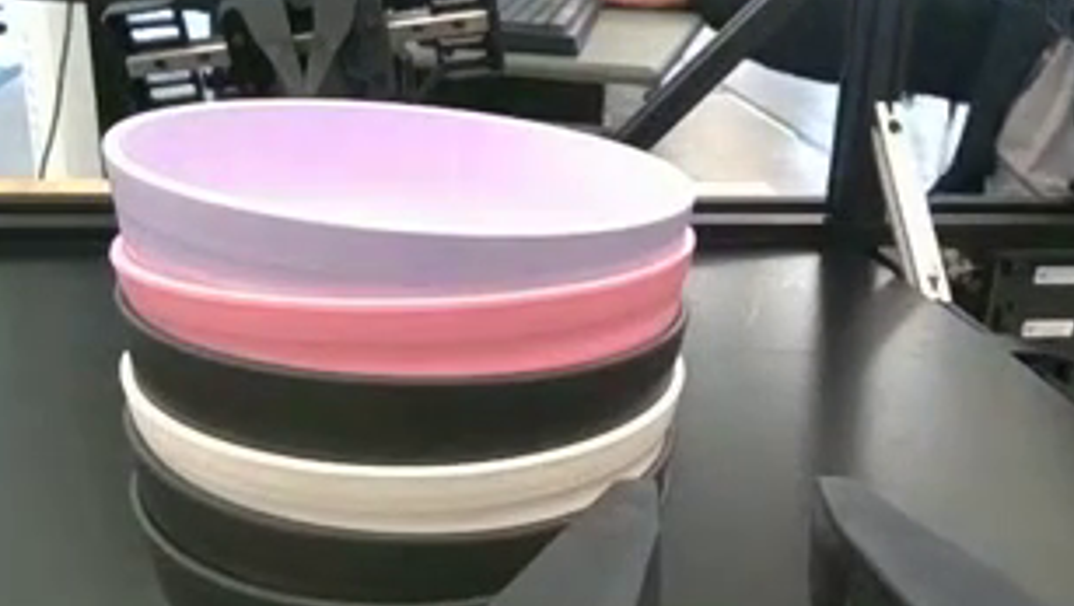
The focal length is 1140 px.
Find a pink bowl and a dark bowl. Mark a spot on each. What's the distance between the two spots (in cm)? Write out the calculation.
Pink bowl: pixel (561, 327), depth ~ 25.5 cm
Dark bowl: pixel (281, 411), depth ~ 25.0 cm
Difference in the image plane ~ 6.4 cm
Depth difference = 25.5 - 25.0 = 0.5 cm
Total distance = sqrt(difference in the image plane**2 + depth difference**2) = sqrt(6.4**2 + 0.5**2) = 6.4 cm
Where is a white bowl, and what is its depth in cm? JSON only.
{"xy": [505, 492], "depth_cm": 26.2}
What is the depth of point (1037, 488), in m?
0.496
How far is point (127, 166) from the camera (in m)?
0.247
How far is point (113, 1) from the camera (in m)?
1.203
